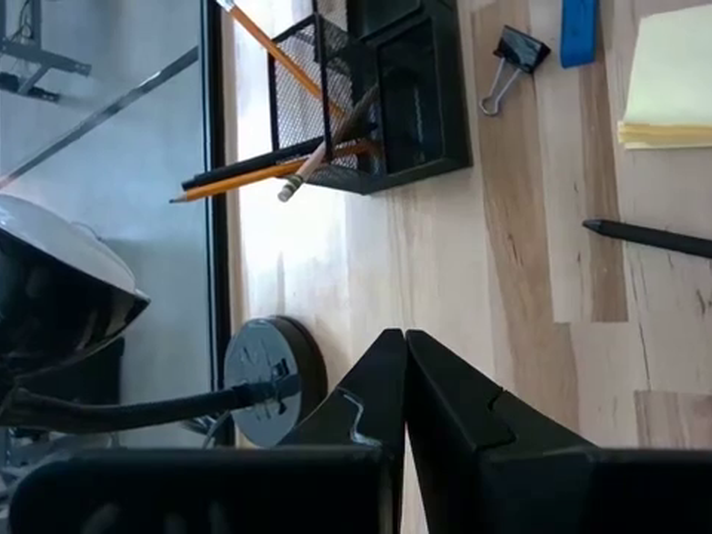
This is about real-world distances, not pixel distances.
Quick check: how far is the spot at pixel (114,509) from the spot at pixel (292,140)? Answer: around 0.322 m
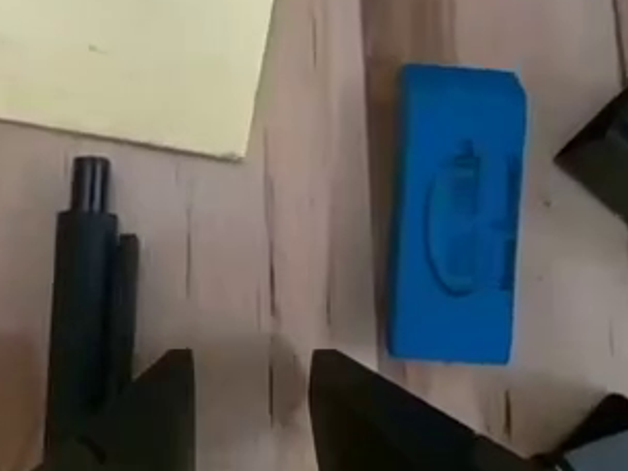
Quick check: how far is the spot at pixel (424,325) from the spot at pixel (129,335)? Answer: around 0.048 m
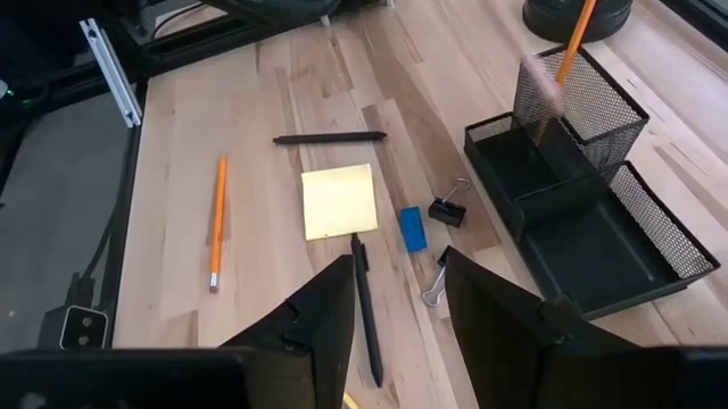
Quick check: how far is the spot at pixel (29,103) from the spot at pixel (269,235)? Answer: around 0.531 m
